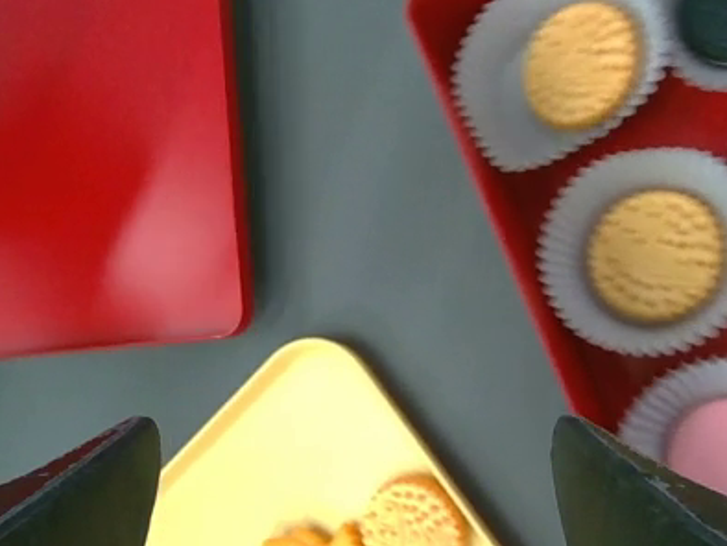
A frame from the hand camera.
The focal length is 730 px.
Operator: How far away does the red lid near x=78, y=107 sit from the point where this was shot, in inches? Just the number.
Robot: 15
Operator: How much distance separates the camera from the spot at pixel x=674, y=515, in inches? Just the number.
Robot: 4
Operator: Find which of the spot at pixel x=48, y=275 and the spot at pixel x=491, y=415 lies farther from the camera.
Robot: spot at pixel x=48, y=275
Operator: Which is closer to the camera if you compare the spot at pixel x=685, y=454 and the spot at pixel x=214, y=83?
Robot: spot at pixel x=685, y=454
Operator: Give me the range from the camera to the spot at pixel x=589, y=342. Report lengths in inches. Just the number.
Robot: 11
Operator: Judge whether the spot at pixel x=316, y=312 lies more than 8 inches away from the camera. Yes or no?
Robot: yes
